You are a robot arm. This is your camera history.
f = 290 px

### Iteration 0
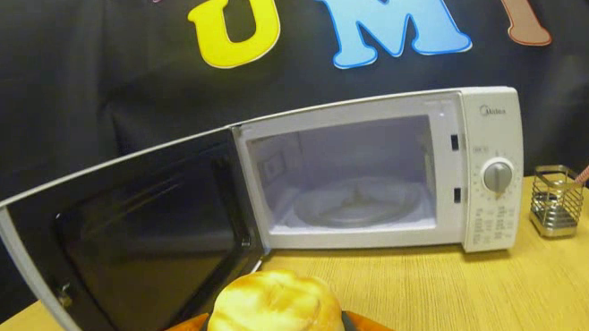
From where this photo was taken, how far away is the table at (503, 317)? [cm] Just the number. 21.0
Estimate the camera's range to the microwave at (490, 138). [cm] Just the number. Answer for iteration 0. 28.5

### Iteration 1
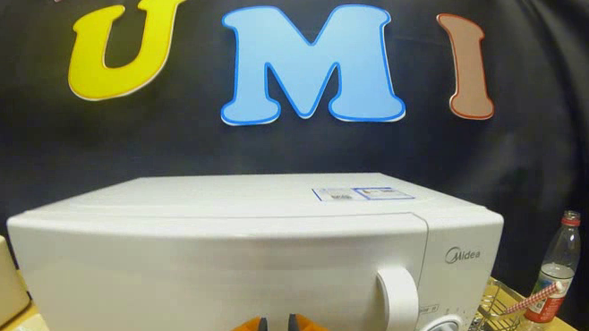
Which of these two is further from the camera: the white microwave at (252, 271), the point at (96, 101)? point at (96, 101)
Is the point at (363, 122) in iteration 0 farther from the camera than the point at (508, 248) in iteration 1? no
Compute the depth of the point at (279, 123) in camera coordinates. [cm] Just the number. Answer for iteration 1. 54.2
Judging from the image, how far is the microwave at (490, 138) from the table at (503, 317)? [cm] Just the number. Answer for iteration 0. 22.9
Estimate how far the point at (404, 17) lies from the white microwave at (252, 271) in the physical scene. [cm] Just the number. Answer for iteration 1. 64.5
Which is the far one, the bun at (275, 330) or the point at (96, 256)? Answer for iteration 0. point at (96, 256)
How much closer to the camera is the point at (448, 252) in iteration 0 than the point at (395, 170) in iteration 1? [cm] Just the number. 19.4
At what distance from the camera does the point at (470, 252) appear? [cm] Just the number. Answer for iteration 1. 16.8
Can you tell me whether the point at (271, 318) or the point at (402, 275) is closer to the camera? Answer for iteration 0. point at (271, 318)
